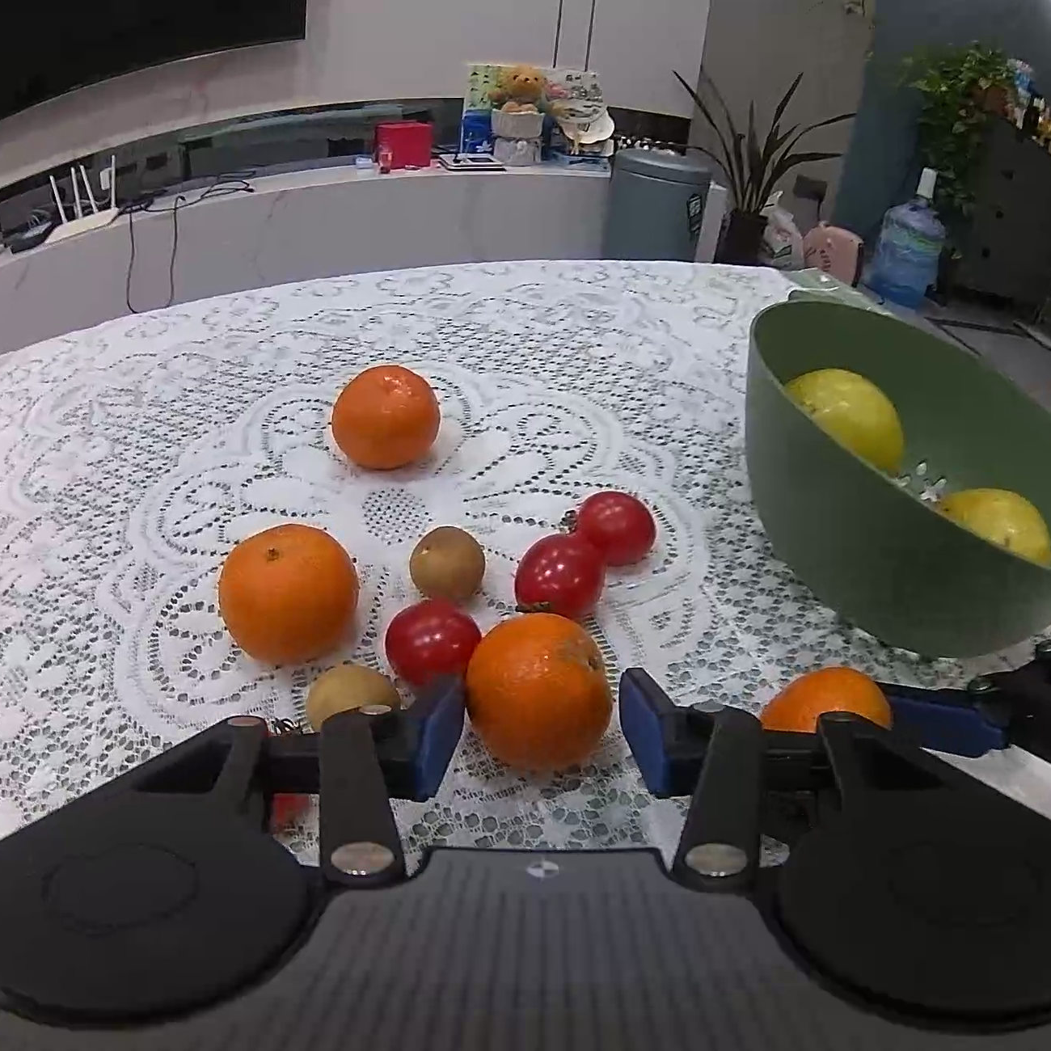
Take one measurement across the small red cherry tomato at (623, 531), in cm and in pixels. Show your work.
True size ≈ 3.0 cm
Edge pixels: (588, 498), (646, 553)
Size in the image = √((646 − 588)² + (553 − 498)²) = 80 px
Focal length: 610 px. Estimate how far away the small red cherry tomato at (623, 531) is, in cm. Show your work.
Depth = focal length × true size ÷ size in the image = 610 × 3.0 ÷ 80 = 22.9 cm
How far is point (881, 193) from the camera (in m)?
1.939
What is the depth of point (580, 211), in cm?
145.1
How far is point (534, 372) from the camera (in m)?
0.345
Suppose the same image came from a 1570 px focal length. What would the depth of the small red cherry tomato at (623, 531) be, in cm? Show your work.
Depth = focal length × true size ÷ size in the image = 1570 × 3.0 ÷ 80 = 58.9 cm
